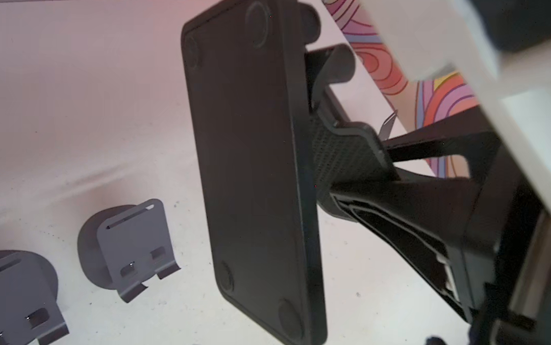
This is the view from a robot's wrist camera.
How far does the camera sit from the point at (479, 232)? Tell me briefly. Along the camera's viewing axis, the point at (479, 232) is 0.10m out.
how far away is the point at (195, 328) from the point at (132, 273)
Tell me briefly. A string stretched from the point at (132, 273) to the point at (195, 328) would measure 0.09m.
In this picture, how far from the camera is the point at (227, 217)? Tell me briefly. From where the picture was taken, the point at (227, 217) is about 0.15m away.
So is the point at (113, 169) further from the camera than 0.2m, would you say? yep
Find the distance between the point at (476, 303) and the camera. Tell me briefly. In this image, the depth of the point at (476, 303) is roughly 0.11m.
